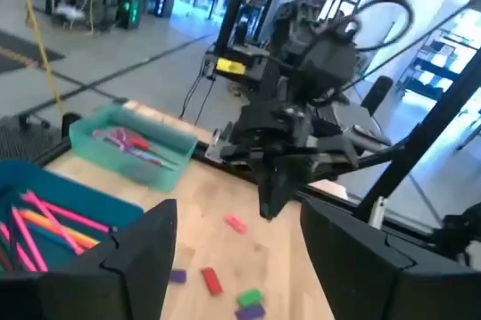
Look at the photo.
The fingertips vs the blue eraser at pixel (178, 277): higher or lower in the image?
Higher

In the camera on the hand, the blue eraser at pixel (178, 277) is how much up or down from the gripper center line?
Down by 28.3 centimeters

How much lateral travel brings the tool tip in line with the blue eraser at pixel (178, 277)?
Left by 7.1 centimeters

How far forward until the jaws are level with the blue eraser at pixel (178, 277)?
Roughly 28.4 centimeters

